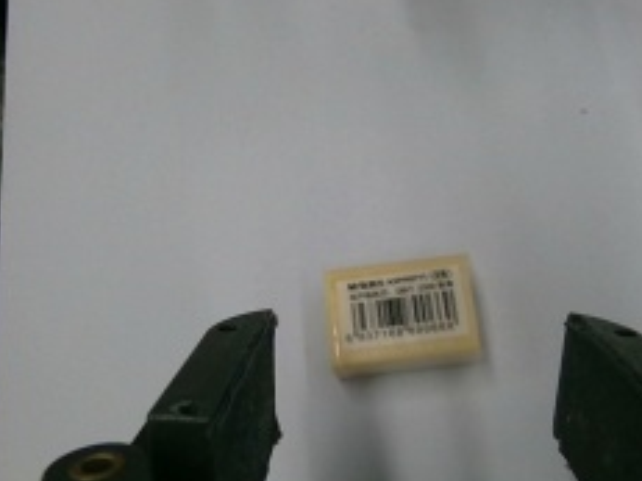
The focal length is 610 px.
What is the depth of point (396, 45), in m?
0.172
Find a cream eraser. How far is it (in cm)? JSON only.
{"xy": [401, 310], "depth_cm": 13.1}
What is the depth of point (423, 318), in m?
0.130
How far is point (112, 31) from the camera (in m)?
0.185
